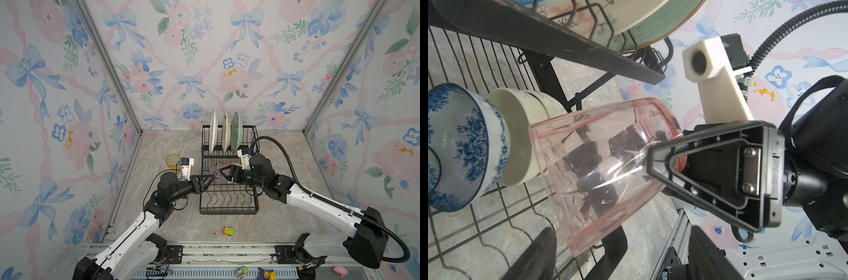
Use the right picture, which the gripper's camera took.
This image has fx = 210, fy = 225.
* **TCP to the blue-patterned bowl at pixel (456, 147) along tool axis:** 14.9 cm
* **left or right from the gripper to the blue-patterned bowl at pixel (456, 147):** left
